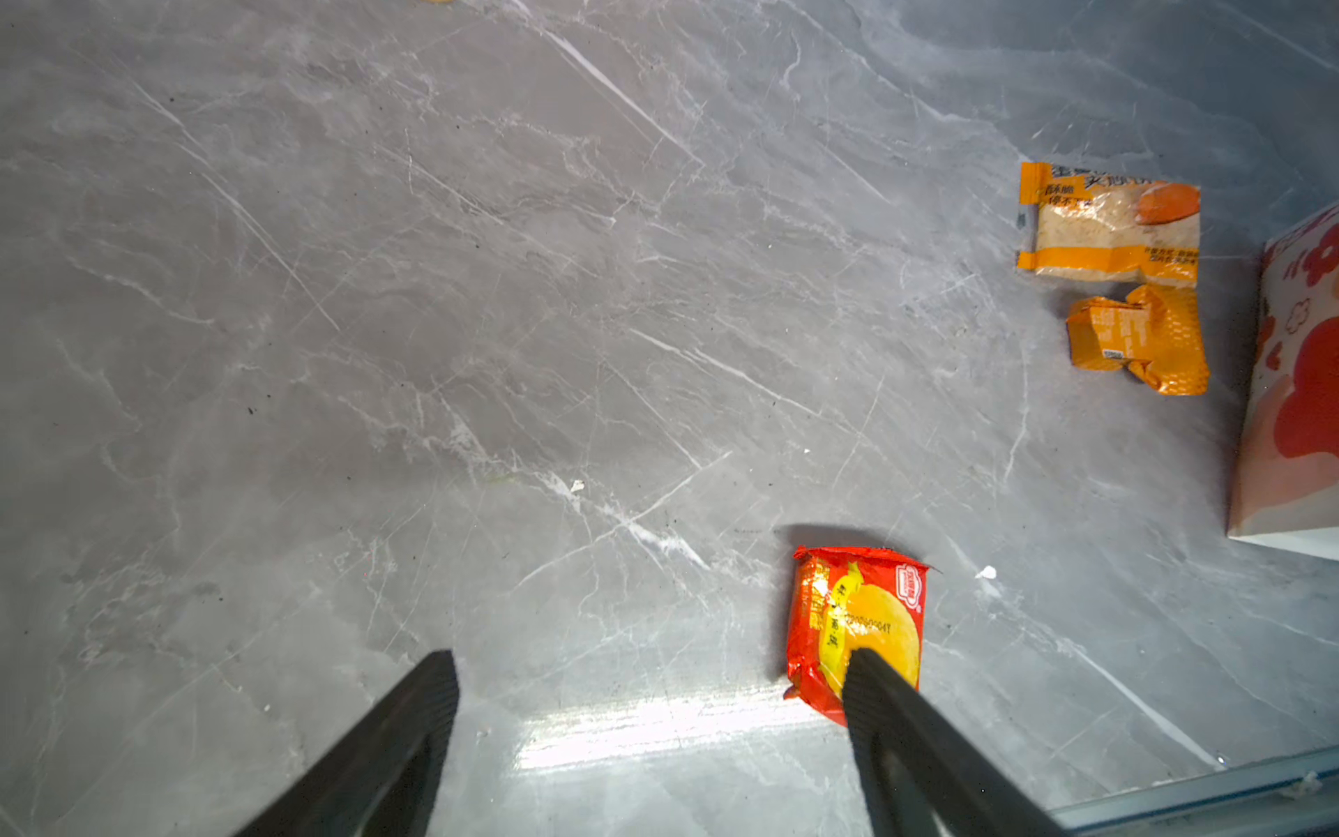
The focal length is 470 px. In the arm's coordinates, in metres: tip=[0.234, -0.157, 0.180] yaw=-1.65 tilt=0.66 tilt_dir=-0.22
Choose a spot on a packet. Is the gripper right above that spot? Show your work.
Packet: pixel (858, 605)
Going straight down, the gripper lands at: (613, 571)
Error right in the image ≈ 0.129 m
Error up in the image ≈ -0.016 m
Image right, in the arm's axes = (cos(yaw), sin(yaw)) = (cos(-1.65), sin(-1.65)) = (-0.079, -0.997)
Image up, in the arm's axes = (-sin(yaw), cos(yaw)) = (0.997, -0.079)
Move = error right × image right + error up × image up = 0.129 × (-0.079, -0.997) + (-0.016) × (0.997, -0.079) = (-0.026, -0.127) m
Goal = tip + move = (0.234, -0.157) + (-0.026, -0.127) = (0.208, -0.284) m
Length of the move = √((-0.026)² + (-0.127)²) = 0.130 m
Lined up (within 0.02 m)? 0.130 ≥ 0.02, so no
